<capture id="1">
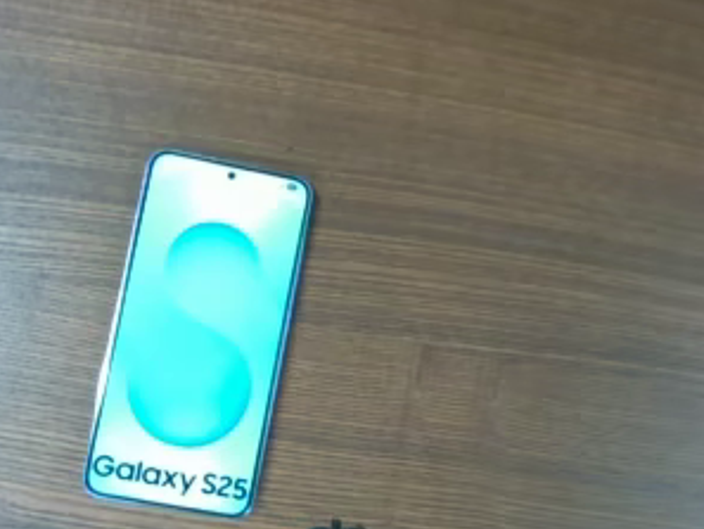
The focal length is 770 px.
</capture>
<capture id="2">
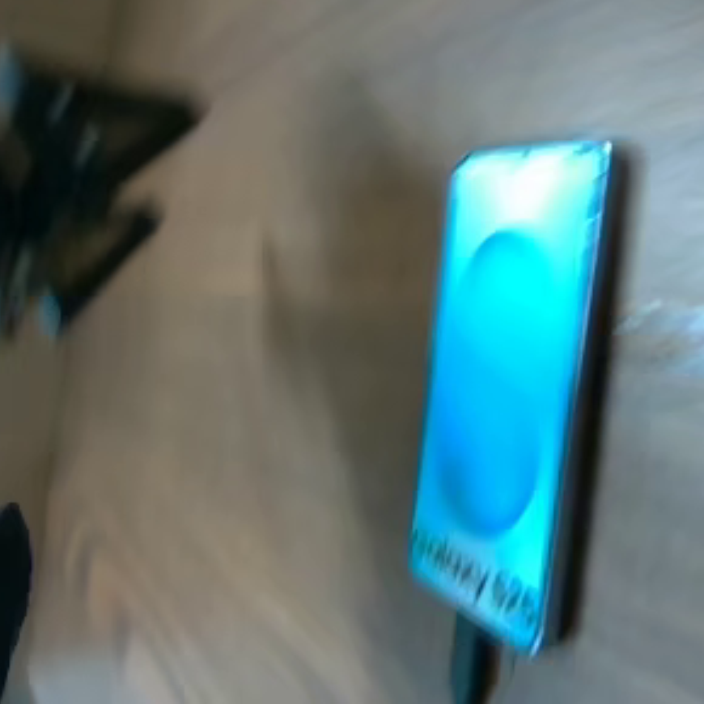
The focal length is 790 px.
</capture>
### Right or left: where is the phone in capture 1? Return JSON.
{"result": "left"}

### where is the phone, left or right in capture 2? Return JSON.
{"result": "right"}

